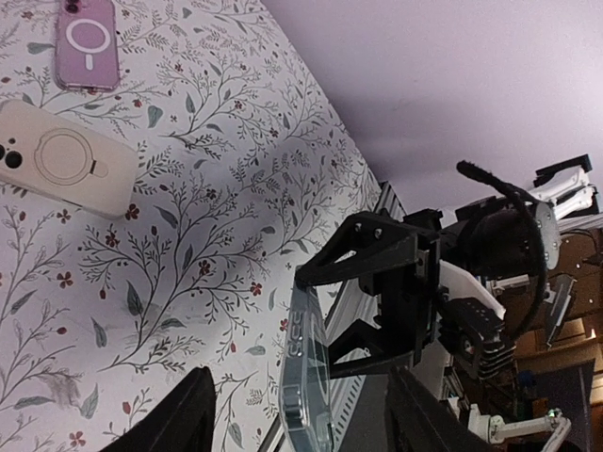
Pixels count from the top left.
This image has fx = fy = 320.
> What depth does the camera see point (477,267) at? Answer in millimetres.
Looks like 247 mm.
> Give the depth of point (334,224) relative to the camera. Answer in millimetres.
Roughly 547 mm from the viewpoint.
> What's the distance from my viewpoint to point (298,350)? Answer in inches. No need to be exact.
I'd estimate 5 in.
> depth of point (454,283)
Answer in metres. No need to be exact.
Roughly 0.20 m from the viewpoint.
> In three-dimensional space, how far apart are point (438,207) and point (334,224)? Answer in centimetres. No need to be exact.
Roughly 39 cm.
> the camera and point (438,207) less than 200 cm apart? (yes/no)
yes
